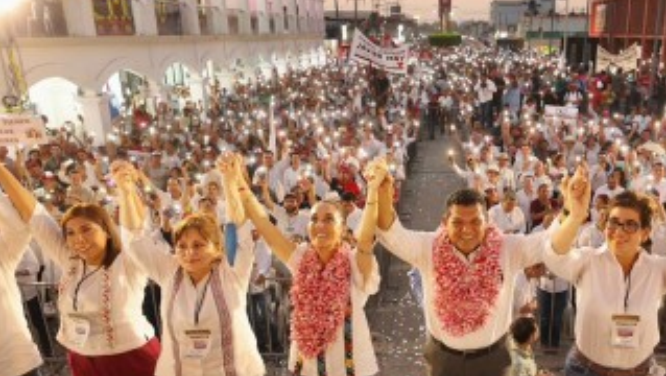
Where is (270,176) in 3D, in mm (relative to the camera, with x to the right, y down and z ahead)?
(-951, -168, 10111)

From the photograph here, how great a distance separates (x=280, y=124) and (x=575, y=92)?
11.6 meters

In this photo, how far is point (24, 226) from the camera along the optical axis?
3.56 m

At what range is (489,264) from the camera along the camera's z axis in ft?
9.59

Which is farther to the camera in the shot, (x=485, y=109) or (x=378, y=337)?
(x=485, y=109)

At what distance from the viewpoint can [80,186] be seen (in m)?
9.06

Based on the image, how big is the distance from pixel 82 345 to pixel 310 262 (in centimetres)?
125

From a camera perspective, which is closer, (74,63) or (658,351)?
(658,351)

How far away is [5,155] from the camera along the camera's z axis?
33.4 feet

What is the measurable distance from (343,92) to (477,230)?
2370 centimetres

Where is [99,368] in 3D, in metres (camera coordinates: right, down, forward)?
(-1.20, 0.97, 3.32)

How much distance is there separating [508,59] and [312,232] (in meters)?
49.9

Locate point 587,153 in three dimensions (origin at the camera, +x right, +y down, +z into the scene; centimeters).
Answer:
(509, -70, 1082)

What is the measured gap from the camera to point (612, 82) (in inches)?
972

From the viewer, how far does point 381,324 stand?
7.13 metres

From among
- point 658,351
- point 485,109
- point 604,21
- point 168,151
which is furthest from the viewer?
point 604,21

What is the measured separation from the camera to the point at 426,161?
17035 millimetres

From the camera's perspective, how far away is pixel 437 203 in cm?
1271

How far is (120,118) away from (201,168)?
8346mm

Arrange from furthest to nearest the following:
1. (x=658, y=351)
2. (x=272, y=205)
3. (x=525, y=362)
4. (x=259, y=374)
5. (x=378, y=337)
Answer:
(x=272, y=205) > (x=378, y=337) > (x=658, y=351) > (x=525, y=362) > (x=259, y=374)

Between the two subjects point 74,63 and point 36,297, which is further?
point 74,63

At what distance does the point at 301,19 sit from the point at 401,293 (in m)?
33.4

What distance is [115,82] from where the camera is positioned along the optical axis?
22.1 metres
